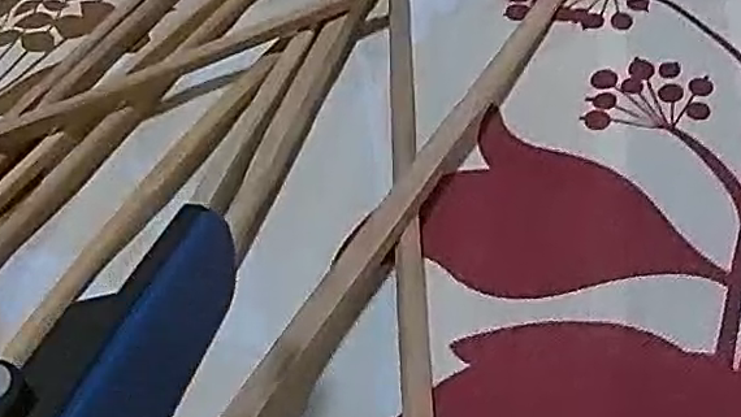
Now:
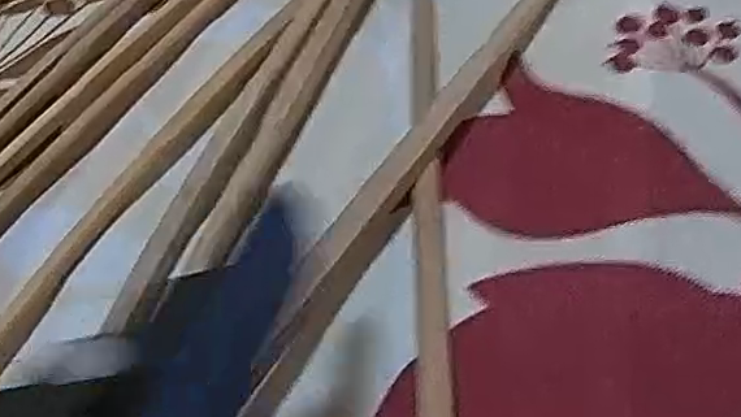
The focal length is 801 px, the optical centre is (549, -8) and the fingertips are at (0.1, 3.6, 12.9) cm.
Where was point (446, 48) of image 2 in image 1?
[425, 99]
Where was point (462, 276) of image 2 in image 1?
[443, 334]
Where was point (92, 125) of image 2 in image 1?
[76, 169]
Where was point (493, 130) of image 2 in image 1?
[471, 187]
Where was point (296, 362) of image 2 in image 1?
[285, 415]
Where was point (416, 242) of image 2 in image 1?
[399, 300]
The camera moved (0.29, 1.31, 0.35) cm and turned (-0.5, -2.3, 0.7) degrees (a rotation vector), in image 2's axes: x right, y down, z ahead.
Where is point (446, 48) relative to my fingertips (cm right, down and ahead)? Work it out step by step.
Match in image 1: (425, 99)
Lens distortion: small
With the camera's turn undone = (425, 99) rotated by (0.5, 2.3, -0.7) degrees = (459, 93)
Shift in y = 93 - 48 = 45 px
Pixels from centre = 93 - (-8) = 101 px
Depth = (focal length × move down - pixels from centre × move ahead) / shift = (801 × 1.31 - 101 × 0.35) / 45 = (1049.31 - 35.35) / 45 = 1013.96 / 45 = 22.5 cm
Right of the camera = (x - centre x) × depth / focal length = (446 - 549) × 22.5 / 801 = -2.9 cm
Down from the camera = (y - centre y) × depth / focal length = (48 - (-8)) × 22.5 / 801 = 1.6 cm
From the fingertips = (right, down, depth) - fingertips = (-2.9, 1.6, 22.5) - (0.1, 3.6, 12.9) = (-3.0, -2.0, 9.6) cm
Would closing now pinch that exact spot? no
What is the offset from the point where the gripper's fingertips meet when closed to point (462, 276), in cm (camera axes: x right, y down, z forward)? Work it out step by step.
Match in image 1: (443, 334)
Lens distortion: too large to triangulate
Depth by eye ≈ 15.6 cm
Right of the camera ≈ -1.8 cm
Down from the camera ≈ 5.8 cm
From the fingertips = (right, down, depth) - fingertips = (-1.8, 5.8, 15.6) - (0.1, 3.6, 12.9) = (-1.9, 2.2, 2.7) cm
Would closing now pinch that exact spot? no
